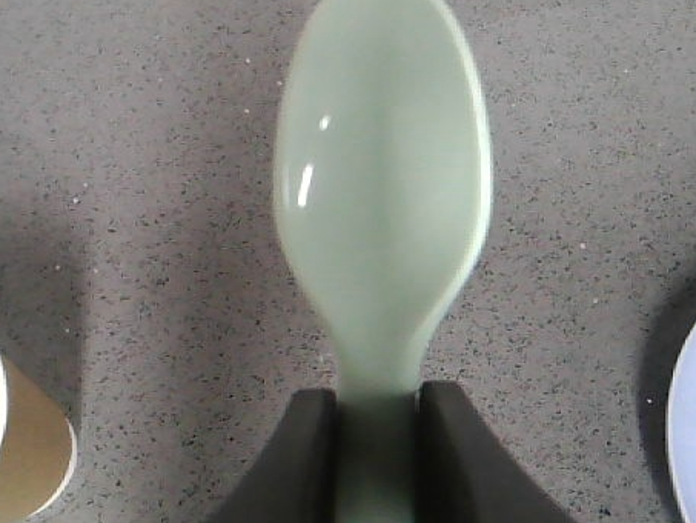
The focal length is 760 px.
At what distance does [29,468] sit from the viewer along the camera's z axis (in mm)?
315

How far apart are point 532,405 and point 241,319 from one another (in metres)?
0.16

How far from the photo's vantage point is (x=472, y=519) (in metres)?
0.08

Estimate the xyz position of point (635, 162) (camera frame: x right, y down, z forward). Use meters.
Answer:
(0.174, -0.060, 0.455)

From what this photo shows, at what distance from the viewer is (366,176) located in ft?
0.41

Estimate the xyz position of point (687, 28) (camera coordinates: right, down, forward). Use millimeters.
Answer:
(223, -153, 494)

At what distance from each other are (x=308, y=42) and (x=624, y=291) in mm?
337

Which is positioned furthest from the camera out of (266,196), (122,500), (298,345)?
(266,196)

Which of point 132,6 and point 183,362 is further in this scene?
point 132,6

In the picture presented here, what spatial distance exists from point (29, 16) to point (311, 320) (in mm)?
267

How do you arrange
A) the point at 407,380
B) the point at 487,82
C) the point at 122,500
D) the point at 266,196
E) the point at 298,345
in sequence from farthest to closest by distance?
the point at 487,82 → the point at 266,196 → the point at 298,345 → the point at 122,500 → the point at 407,380

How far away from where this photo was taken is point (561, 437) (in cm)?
39.2

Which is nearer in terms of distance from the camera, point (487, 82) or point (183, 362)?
point (183, 362)

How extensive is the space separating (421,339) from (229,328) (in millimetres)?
300

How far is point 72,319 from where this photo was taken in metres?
0.41

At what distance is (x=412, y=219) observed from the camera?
124 millimetres

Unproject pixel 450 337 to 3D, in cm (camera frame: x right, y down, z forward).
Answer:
(5.6, 4.1, 41.1)

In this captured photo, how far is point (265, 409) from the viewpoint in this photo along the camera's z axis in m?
0.40

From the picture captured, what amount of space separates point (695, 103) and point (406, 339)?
0.42 m

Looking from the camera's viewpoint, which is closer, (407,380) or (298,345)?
(407,380)

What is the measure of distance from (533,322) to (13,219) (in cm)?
29.4

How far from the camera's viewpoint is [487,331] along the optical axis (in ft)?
1.35

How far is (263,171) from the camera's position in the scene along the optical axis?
0.45m
